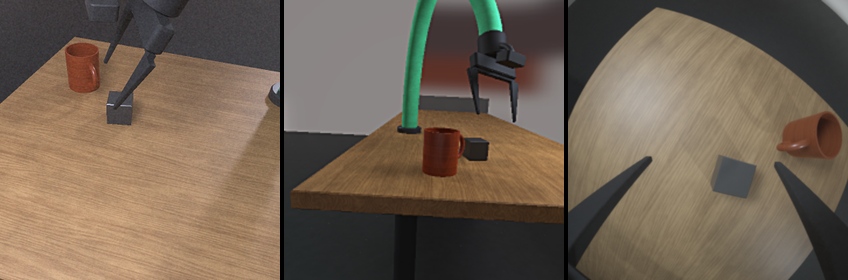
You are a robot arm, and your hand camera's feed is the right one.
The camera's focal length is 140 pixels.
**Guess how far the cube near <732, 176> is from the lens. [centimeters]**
16.9

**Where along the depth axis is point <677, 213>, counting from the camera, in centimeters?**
20.5

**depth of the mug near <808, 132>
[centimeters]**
15.6

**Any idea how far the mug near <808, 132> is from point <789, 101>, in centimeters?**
9.9

